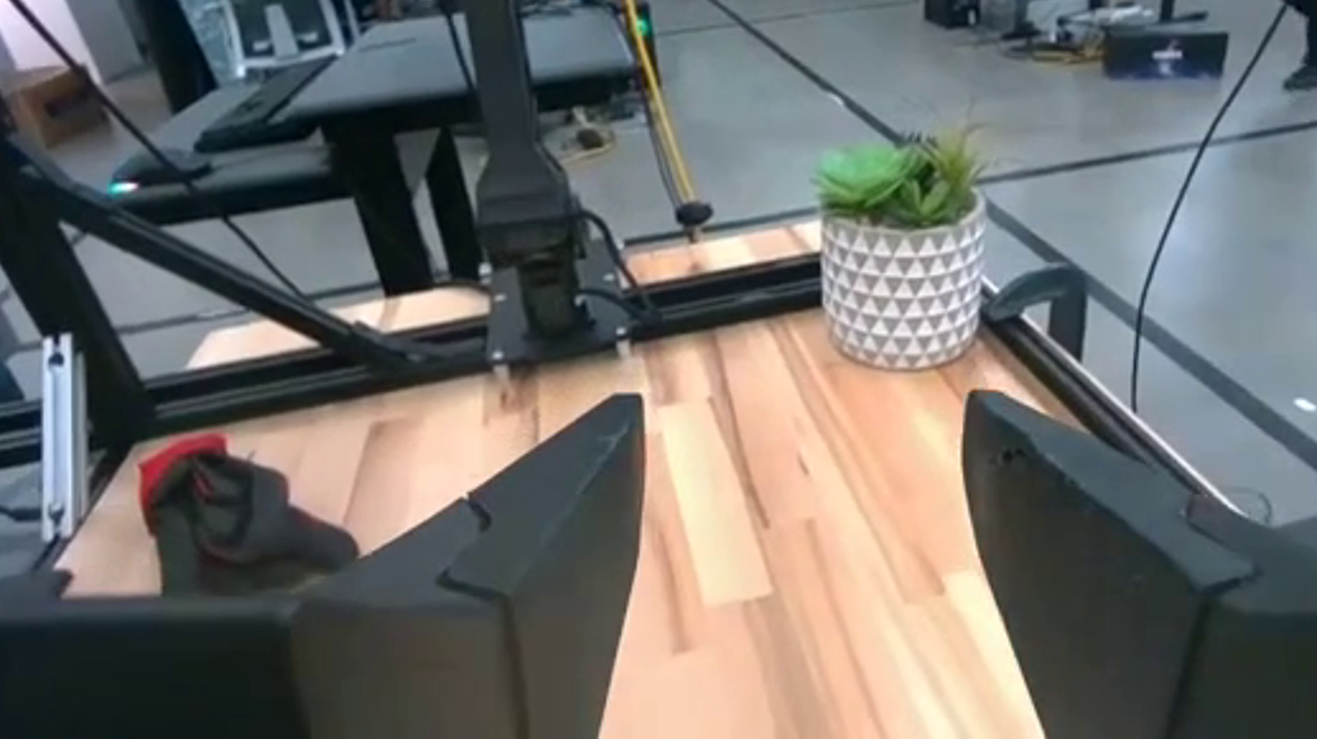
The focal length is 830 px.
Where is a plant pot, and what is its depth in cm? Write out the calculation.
Position in the image: (900, 271)
Endpoints: (824, 282), (979, 282)
Span in pixels = 979 - 824 = 155 px
Actual span ≈ 12.3 cm
Distance = focal length * actual span / span in pixels = 830 * 12.3 / 155 = 65.9 cm
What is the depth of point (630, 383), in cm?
69.1
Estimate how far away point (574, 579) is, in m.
0.072
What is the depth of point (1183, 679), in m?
0.063
